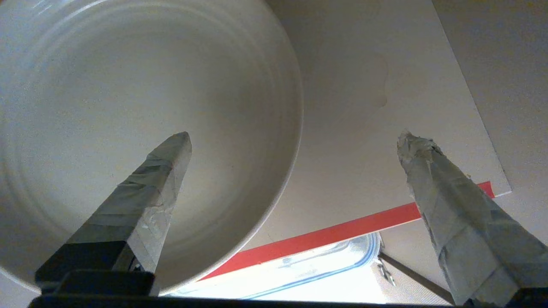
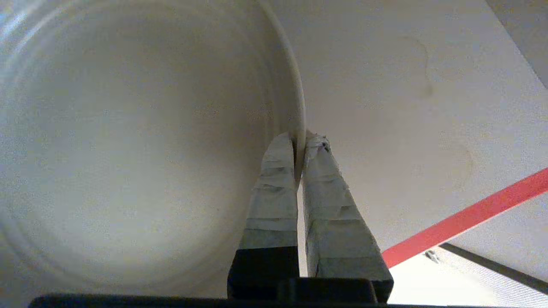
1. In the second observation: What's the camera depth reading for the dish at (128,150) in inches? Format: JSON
{"answer_in": 7.1}
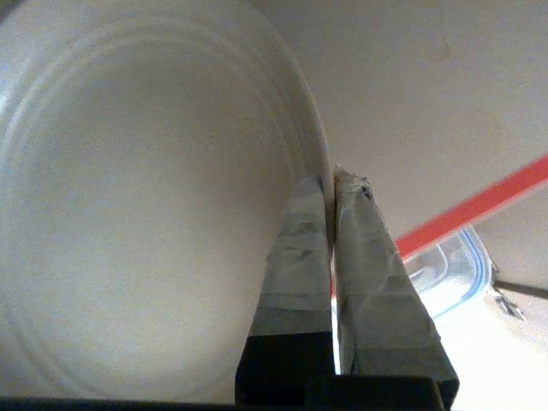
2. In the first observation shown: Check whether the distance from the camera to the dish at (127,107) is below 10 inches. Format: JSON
{"answer": true}
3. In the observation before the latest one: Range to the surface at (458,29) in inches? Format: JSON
{"answer_in": 6.2}
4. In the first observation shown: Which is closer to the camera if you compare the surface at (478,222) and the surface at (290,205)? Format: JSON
{"answer": "surface at (478,222)"}
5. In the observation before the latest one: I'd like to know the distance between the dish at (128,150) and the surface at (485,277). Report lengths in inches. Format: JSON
{"answer_in": 14.8}
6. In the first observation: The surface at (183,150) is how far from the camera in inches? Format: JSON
{"answer_in": 4.5}
